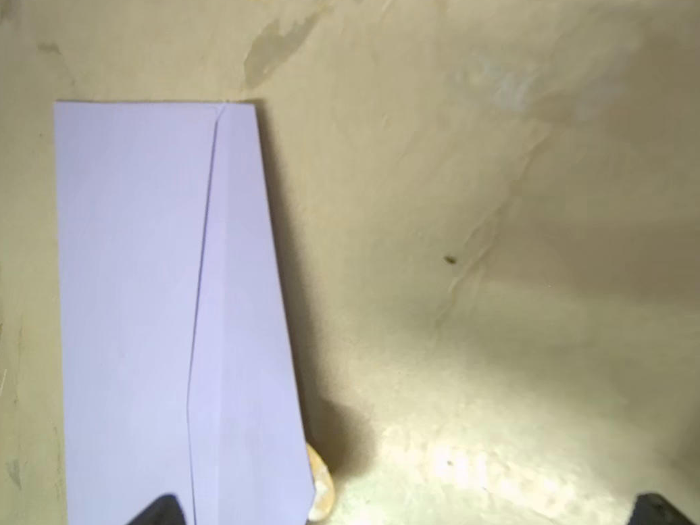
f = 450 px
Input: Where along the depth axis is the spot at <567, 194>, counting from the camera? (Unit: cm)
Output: 10.9
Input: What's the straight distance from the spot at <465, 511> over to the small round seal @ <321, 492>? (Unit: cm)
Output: 5.4
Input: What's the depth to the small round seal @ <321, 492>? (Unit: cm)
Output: 16.0
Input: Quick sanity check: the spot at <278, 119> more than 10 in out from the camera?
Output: No.
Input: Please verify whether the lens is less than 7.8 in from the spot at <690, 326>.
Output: Yes.
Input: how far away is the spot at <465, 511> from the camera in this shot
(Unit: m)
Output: 0.130
